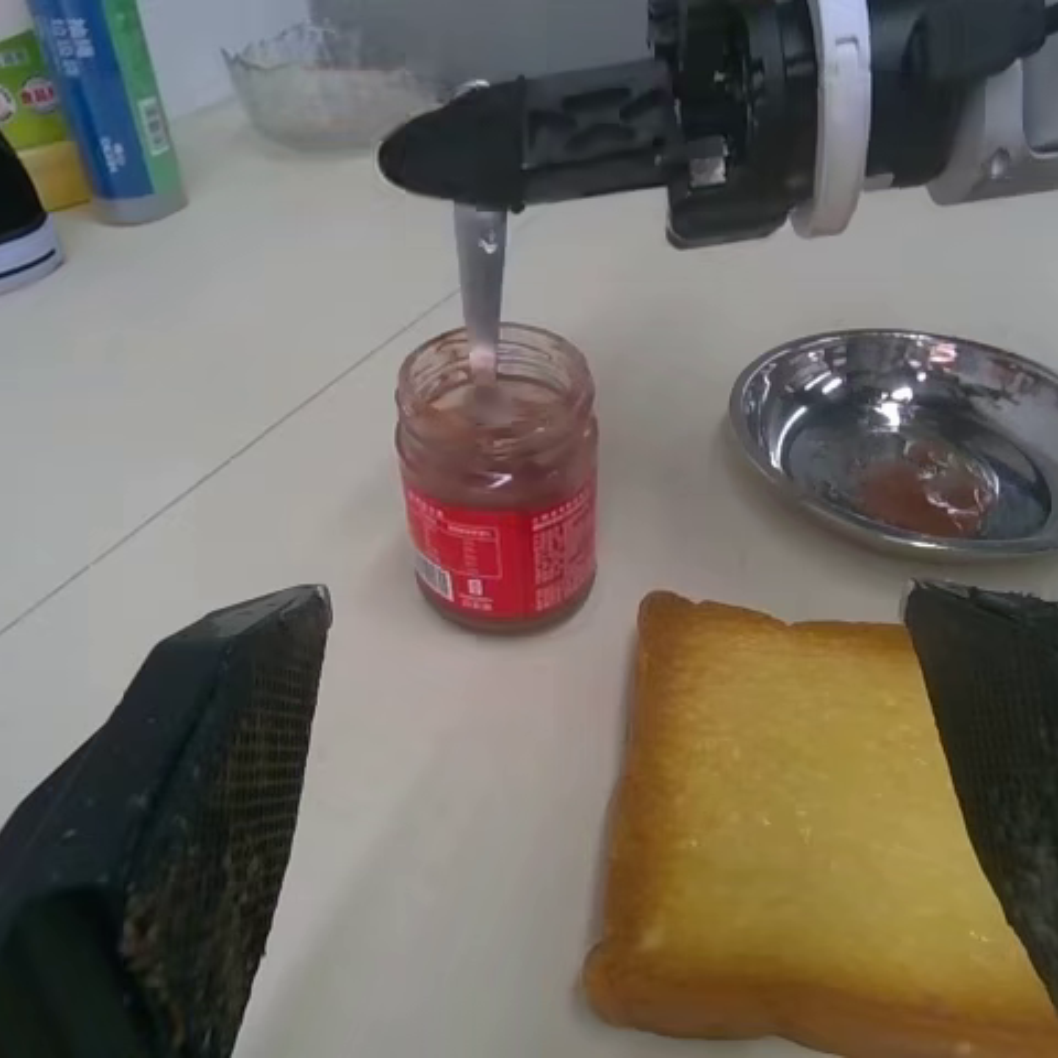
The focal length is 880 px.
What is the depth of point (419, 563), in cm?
26.1
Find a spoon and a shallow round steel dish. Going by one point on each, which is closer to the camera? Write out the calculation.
Spoon: pixel (479, 283), depth: about 23.3 cm
Shallow round steel dish: pixel (935, 430), depth: about 33.1 cm
Compare the depths: 23.3 < 33.1
Closer to the camera: spoon
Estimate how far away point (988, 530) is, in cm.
29.1
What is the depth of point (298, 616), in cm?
8.9
